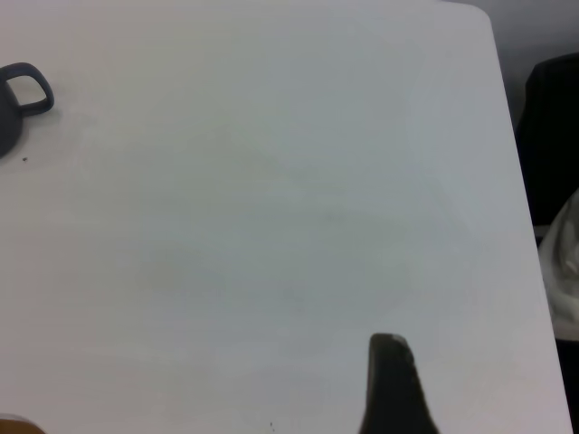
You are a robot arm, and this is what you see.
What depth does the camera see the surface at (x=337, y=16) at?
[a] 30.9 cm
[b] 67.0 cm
[b] 67.0 cm
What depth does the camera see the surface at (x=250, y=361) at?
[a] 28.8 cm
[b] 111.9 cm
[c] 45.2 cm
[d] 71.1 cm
[c] 45.2 cm
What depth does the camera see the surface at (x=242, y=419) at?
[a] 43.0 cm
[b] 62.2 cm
[a] 43.0 cm
